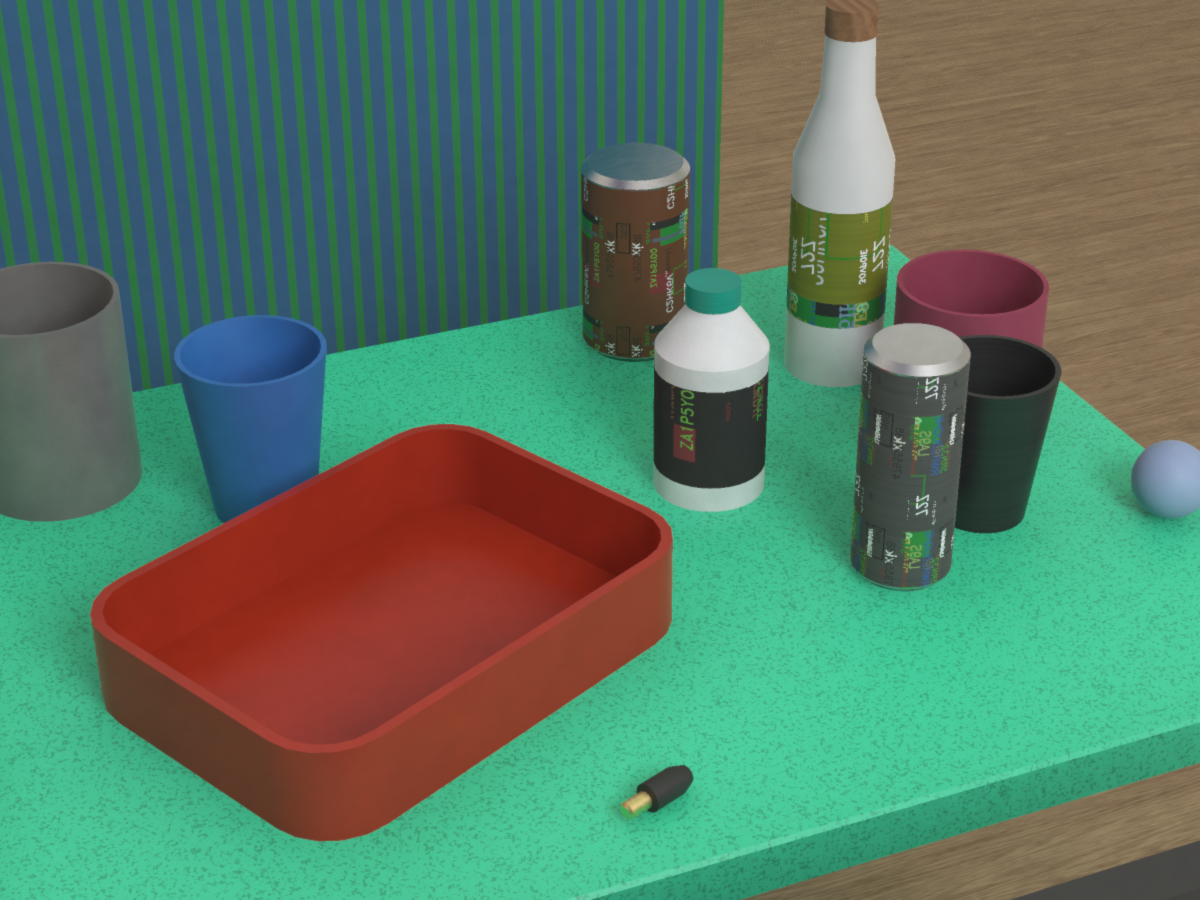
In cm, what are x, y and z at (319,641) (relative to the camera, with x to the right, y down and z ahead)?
(-14.1, 9.6, 109.7)

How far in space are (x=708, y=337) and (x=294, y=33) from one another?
1.808 feet

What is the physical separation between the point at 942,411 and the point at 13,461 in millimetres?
499

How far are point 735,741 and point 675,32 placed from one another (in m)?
0.808

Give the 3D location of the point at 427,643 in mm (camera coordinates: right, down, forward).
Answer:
(-87, 97, 1095)

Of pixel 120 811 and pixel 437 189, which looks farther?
pixel 437 189

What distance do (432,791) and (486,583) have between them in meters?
0.167

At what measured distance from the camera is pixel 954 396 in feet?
3.544

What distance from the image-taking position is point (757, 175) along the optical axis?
10.878 ft

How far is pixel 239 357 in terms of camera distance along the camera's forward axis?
120.3 centimetres

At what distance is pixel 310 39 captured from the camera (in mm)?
1579

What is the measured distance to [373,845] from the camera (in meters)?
0.969

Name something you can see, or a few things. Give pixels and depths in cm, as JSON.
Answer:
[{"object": "plug", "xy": [658, 791], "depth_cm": 98.0}, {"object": "bin", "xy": [382, 626], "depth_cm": 110.8}]

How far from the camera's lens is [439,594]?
44.56 inches

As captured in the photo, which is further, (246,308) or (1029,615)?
(246,308)

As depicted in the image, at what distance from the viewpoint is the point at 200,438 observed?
1167mm

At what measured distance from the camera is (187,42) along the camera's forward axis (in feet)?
5.067

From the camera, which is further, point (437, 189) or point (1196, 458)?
point (437, 189)
